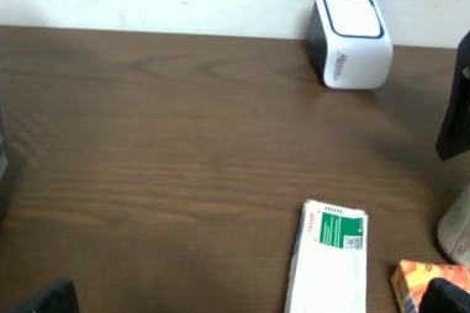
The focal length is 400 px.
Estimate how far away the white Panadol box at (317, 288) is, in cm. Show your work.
True size ≈ 5.4 cm
Endpoints: (289, 285), (366, 295)
Apparent size = √((366 - 289)² + (295 - 285)²) = 78 px
Distance = focal length · true size / apparent size = 400 · 5.4 / 78 = 27.7 cm
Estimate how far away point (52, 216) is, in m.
0.325
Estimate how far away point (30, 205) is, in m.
0.331
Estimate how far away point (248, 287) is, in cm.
29.7
